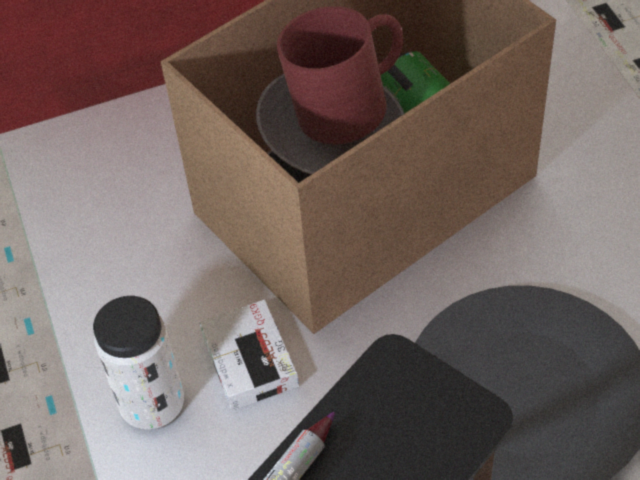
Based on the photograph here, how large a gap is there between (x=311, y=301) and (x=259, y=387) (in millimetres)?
93

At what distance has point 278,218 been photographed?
1.101m

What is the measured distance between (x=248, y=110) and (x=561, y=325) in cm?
37.3

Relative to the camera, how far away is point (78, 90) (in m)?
1.745

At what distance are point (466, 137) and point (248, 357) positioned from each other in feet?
0.944

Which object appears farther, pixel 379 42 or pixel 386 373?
pixel 379 42

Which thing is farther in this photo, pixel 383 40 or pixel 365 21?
pixel 383 40

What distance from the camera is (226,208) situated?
120.3 centimetres

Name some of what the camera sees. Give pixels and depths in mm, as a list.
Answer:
- plate (547, 379): 1150 mm
- mug (343, 87): 1105 mm

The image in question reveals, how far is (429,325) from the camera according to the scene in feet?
3.873

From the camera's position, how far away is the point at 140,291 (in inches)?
48.88

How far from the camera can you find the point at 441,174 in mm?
1168

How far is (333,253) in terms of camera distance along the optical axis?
112.8 cm

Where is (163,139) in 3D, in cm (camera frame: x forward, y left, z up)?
(136.4, 17.2, 11.0)

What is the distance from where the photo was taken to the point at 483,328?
1183 mm

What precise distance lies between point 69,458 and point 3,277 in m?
0.389

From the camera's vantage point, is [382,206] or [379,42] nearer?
[382,206]

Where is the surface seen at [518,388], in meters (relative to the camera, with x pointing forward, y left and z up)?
(1.146, -0.183, -0.137)
